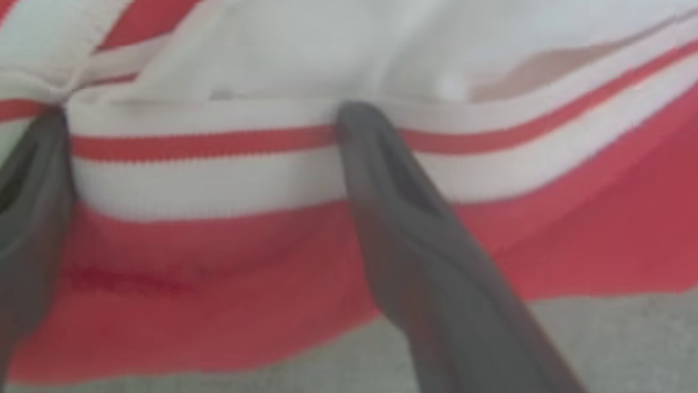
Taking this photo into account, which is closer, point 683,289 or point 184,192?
point 184,192

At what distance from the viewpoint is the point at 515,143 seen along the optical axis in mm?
113

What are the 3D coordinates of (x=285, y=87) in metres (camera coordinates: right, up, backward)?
(-0.010, 0.017, -0.102)

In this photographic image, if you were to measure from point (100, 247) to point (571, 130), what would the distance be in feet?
0.255

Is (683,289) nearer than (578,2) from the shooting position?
No

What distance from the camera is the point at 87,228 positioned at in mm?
97

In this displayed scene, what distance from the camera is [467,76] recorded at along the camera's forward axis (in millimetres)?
110

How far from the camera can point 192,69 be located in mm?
93

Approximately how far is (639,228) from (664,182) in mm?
10

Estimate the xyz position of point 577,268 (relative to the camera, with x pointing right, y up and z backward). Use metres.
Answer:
(0.043, -0.013, -0.141)

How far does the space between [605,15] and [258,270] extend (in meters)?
0.069

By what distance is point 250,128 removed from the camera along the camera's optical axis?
0.330 feet

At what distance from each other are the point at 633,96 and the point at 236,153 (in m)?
0.067

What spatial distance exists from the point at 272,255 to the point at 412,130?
30mm

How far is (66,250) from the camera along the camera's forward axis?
9.8 cm

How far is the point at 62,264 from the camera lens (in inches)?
3.86

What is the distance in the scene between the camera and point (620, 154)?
0.124 metres

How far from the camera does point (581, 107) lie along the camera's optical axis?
11.5cm

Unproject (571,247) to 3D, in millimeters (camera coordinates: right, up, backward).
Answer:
(42, -9, -138)
